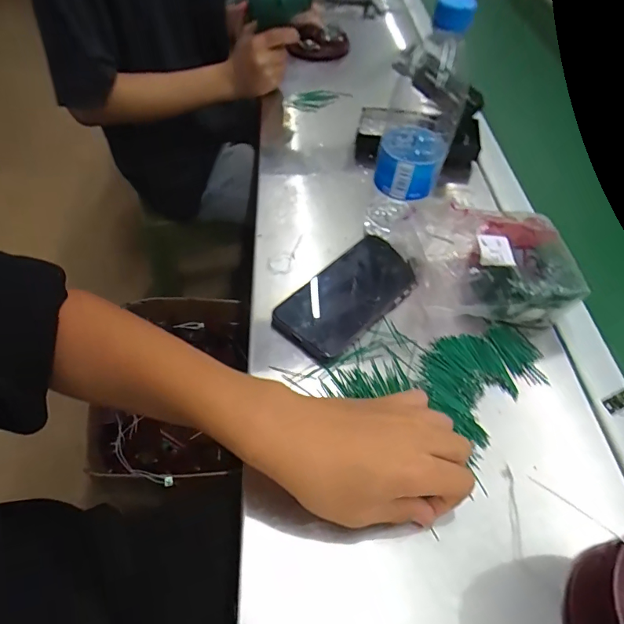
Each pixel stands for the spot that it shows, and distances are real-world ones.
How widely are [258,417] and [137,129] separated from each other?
0.640 metres

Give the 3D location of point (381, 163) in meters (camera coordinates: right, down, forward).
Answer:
(0.067, -0.143, 0.434)

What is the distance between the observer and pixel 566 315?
42.5 centimetres

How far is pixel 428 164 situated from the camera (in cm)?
42.1

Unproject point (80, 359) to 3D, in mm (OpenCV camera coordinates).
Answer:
(-187, 38, 339)

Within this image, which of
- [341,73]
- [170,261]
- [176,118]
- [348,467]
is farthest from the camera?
[170,261]

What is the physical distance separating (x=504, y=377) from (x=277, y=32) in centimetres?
53.3

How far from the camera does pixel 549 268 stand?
0.420 m

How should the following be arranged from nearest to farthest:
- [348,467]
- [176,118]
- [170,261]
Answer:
1. [348,467]
2. [176,118]
3. [170,261]

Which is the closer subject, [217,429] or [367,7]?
[217,429]

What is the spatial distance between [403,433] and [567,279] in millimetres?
243

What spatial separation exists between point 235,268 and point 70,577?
1215 mm

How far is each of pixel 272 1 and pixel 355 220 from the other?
341 millimetres

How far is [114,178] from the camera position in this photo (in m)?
1.059

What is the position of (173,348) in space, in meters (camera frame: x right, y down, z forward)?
(-0.104, 0.028, 0.320)

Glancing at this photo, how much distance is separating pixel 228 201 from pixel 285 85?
22.1cm

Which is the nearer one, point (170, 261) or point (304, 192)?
point (304, 192)

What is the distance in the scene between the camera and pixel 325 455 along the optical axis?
0.265m

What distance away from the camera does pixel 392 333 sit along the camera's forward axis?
426 mm

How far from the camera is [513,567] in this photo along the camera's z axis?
1.239 feet

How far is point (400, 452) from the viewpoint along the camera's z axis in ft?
0.874

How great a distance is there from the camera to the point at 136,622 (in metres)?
0.341
